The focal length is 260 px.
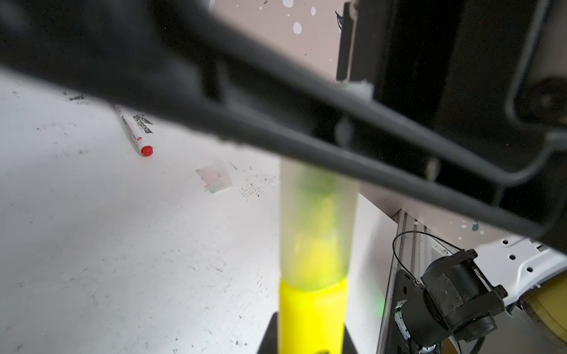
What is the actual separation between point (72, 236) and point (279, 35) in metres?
0.560

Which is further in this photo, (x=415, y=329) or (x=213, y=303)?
(x=415, y=329)

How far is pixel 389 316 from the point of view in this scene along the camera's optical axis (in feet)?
1.296

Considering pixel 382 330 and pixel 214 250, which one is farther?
pixel 382 330

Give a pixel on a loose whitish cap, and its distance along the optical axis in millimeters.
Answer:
(214, 177), 434 millimeters

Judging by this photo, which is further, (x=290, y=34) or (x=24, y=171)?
(x=290, y=34)

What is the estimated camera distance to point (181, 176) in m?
0.408

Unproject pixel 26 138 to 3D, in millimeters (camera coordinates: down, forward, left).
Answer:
(-44, 342, 311)

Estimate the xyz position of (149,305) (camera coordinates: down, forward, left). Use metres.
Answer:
(0.121, 0.274, 0.134)

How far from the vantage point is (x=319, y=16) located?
1.884 ft

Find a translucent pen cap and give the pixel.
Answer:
(318, 225)

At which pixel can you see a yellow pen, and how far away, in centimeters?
[312, 332], 5.5 centimeters

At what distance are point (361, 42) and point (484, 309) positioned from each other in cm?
34.7

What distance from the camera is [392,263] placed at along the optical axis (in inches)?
19.35

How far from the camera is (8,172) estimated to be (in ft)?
1.000

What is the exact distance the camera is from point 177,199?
375 millimetres

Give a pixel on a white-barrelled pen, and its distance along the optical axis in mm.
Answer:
(133,130), 411 mm

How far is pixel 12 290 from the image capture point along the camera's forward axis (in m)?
0.240

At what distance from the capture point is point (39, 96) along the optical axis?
1.294 feet

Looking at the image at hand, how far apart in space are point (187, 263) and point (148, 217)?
0.246 feet

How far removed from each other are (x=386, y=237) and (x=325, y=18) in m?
0.470
